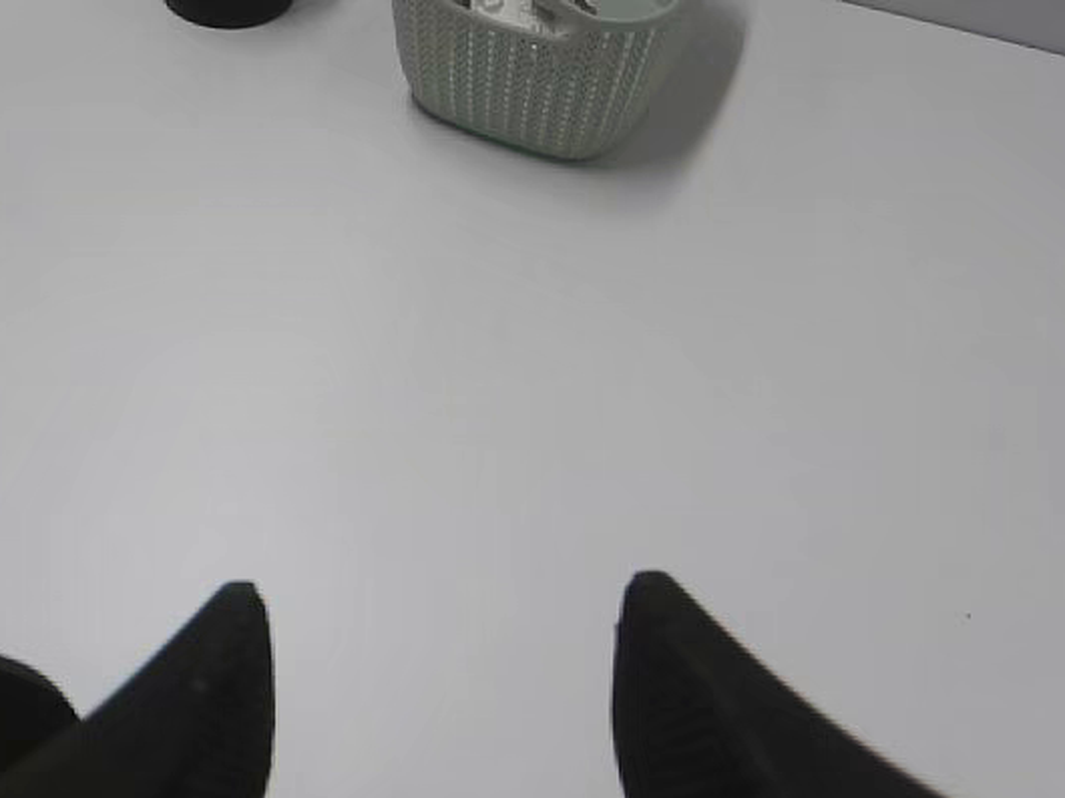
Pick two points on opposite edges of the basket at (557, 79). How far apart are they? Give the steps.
True size ≈ 12.9 cm
Opposite edges: (408, 79), (664, 79)
Apparent size = 664 − 408 = 256 px
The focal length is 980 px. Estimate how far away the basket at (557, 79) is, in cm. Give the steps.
Depth = focal length × true size / apparent size = 980 × 12.9 / 256 = 49.4 cm
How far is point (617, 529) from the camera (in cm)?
38.9
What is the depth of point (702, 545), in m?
0.387
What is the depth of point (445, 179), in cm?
50.0
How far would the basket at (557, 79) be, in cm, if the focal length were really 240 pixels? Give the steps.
Depth = focal length × true size / apparent size = 240 × 12.9 / 256 = 12.1 cm
